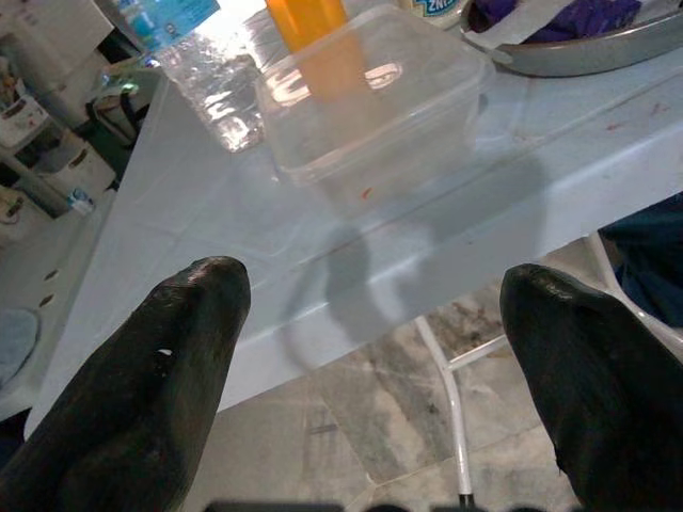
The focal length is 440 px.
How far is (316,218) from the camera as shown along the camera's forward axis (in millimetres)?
249

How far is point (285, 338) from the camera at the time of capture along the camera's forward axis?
8.17 inches

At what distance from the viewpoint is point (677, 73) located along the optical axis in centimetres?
20.6

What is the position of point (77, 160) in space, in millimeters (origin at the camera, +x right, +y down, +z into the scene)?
(-874, -309, 1398)

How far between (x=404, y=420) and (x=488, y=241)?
0.763m

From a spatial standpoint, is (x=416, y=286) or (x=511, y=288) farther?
(x=416, y=286)

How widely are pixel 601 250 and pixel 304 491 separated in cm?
72.8

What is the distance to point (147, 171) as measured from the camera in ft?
1.469

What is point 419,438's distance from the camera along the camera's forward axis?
2.767ft

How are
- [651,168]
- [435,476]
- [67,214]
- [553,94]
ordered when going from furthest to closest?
[67,214], [435,476], [553,94], [651,168]

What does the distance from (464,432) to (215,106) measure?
27.04 inches

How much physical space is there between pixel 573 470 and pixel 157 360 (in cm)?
7.0

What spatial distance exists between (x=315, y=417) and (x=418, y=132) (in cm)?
88.1

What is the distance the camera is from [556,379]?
0.076 m

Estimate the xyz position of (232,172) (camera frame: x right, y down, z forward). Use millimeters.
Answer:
(-89, -66, 342)

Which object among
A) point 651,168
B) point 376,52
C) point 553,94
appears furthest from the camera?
point 376,52

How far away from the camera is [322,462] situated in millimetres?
891

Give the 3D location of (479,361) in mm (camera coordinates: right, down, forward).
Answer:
(280, 220, 883)

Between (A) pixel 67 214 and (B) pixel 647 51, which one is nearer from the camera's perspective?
(B) pixel 647 51

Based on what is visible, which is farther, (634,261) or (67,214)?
(67,214)

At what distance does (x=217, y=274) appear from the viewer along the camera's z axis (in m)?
0.087

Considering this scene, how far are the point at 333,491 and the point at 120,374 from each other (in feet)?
2.984

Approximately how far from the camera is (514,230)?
7.76 inches
